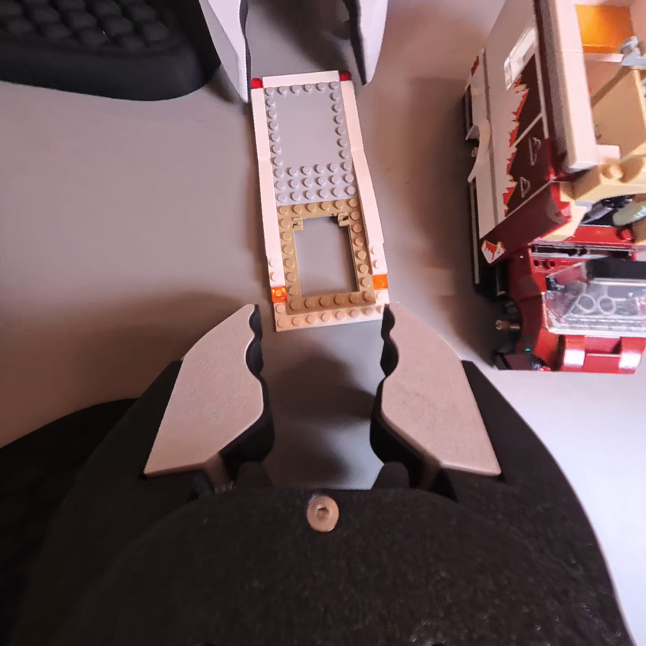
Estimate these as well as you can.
Q1. what is distance of point (423, 191) to the camera
(Unit: inches) Round it. Just the number.
A1. 7

Q2. How far back from the lens is point (356, 118), in inches? Round it. Just the number.
A2. 7

Q3. How far is point (42, 203) from where the picture was taken, in inches? Round it. Just the number.
A3. 6

